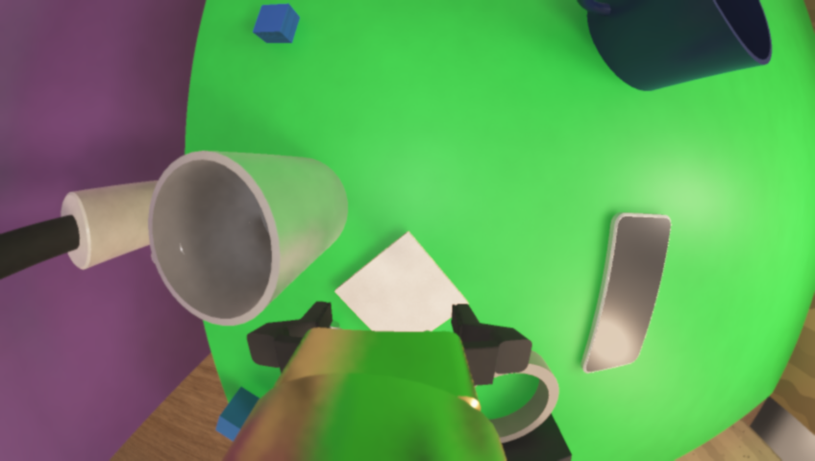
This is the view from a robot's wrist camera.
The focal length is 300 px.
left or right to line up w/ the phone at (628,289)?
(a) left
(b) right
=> b
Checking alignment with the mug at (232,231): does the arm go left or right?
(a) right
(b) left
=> b
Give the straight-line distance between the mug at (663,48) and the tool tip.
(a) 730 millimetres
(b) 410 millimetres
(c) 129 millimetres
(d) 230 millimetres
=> d
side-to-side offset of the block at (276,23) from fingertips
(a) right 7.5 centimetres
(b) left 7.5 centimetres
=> b
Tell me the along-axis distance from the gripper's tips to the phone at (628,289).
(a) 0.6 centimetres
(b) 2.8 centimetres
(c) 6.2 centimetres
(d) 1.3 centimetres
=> b
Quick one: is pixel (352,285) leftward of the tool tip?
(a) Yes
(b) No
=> a
